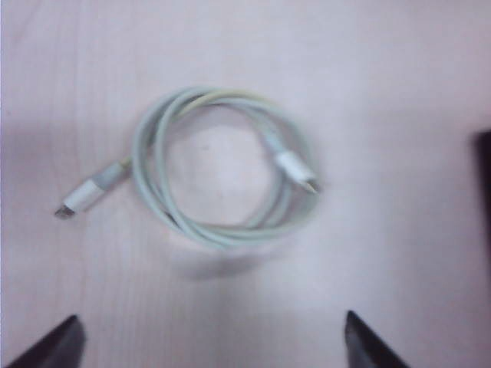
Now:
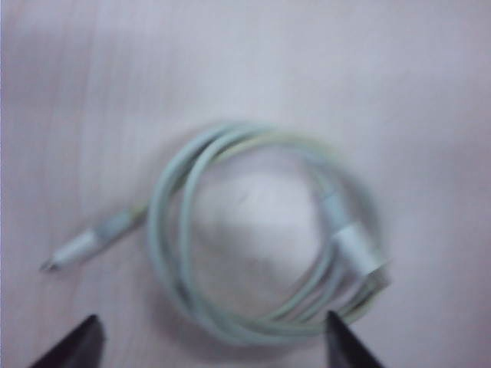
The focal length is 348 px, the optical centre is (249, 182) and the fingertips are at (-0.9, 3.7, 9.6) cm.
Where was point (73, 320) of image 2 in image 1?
[84, 259]
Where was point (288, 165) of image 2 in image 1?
[235, 120]
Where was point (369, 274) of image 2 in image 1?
[305, 183]
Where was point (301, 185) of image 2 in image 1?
[249, 134]
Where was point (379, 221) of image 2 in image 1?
[307, 146]
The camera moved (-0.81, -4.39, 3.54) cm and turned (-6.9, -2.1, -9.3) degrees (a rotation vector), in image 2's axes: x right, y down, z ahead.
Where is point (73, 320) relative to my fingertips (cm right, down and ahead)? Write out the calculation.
In image 1: (84, 259)
Lens distortion: small
Corrected for the turn = (84, 259) rotated by (6.9, 2.1, 9.3) degrees = (95, 190)
Shift in y = 190 - 320 = -130 px
Pixels from centre = 190 - 182 = 8 px
Depth = (focal length · move down - pixels from centre · move ahead) / shift = (348 · (-4.39) - 8 · 3.54) / (-130) = (-1527.72 - 28.32) / (-130) = -1556.04 / (-130) = 12.0 cm
Right of the camera = (x - centre x) · depth / focal length = (73 - 249) · 12.0 / 348 = -6.1 cm
Down from the camera = (y - centre y) · depth / focal length = (320 - 182) · 12.0 / 348 = 4.8 cm
From the fingertips = (right, down, depth) - fingertips = (-6.1, 4.8, 12.0) - (-0.9, 3.7, 9.6) = (-5.2, 1.1, 2.4) cm
Between the fingers? no
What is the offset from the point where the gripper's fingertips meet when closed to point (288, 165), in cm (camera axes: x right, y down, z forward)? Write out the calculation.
In image 1: (235, 120)
Lens distortion: small
Corrected for the turn = (235, 120) rotated by (6.9, 2.1, 9.3) degrees = (261, 75)
Shift in y = 75 - 165 = -90 px
Pixels from centre = 75 - 182 = -107 px
Depth = (focal length · move down - pixels from centre · move ahead) / shift = (348 · (-4.39) - (-107) · 3.54) / (-90) = (-1527.72 - (-378.78)) / (-90) = -1148.94 / (-90) = 12.8 cm
Right of the camera = (x - centre x) · depth / focal length = (288 - 249) · 12.8 / 348 = 1.4 cm
Down from the camera = (y - centre y) · depth / focal length = (165 - 182) · 12.8 / 348 = -0.6 cm
From the fingertips = (right, down, depth) - fingertips = (1.4, -0.6, 12.8) - (-0.9, 3.7, 9.6) = (2.3, -4.3, 3.2) cm
Between the fingers? no
